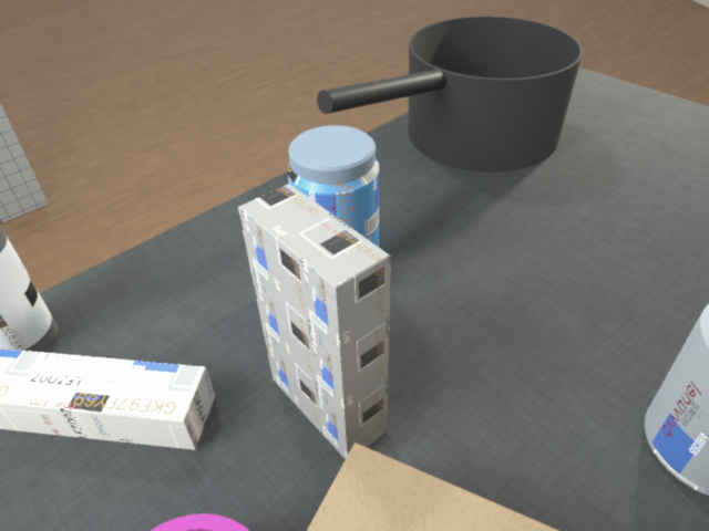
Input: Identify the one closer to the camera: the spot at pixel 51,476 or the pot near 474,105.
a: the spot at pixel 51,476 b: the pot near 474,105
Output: a
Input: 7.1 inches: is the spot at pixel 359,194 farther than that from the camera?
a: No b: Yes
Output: b
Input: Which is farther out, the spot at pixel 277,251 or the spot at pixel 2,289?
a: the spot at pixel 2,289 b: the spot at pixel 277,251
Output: a
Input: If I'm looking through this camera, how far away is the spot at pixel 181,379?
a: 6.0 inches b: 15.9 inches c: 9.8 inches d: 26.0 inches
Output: b
